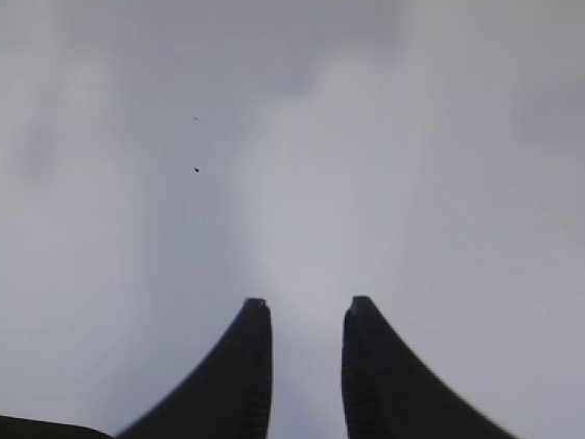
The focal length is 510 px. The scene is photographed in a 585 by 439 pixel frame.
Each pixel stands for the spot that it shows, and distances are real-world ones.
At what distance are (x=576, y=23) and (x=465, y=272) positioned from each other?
14.1cm

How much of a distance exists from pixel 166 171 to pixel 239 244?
0.178 ft

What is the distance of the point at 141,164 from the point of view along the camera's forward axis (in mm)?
270

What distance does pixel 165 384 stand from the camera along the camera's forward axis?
0.299 meters

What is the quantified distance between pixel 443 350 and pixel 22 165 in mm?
249

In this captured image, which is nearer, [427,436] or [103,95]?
[427,436]

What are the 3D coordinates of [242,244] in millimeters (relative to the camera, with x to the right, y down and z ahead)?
(-27, 13, 280)

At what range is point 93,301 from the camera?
287mm

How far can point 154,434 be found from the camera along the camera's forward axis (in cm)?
7.0

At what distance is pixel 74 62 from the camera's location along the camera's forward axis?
10.15 inches

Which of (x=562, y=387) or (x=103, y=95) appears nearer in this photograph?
(x=103, y=95)

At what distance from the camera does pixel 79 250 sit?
280mm

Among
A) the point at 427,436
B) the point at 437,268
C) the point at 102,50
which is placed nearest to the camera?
the point at 427,436

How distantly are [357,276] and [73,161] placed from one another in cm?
16.2

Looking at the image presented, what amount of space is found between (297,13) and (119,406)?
23.7 cm

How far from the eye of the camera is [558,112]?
0.872ft

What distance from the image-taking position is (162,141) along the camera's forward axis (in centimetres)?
26.7

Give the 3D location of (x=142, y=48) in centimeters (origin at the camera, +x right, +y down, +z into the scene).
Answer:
(-7.4, -8.5, 25.7)

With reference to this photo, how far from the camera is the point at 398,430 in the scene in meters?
0.069

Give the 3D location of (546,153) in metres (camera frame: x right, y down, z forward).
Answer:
(0.136, -0.036, 0.271)

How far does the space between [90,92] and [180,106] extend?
0.146 feet

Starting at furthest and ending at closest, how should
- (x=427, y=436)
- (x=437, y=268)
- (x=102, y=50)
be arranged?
(x=437, y=268) → (x=102, y=50) → (x=427, y=436)

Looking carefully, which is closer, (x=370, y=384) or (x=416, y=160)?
(x=370, y=384)
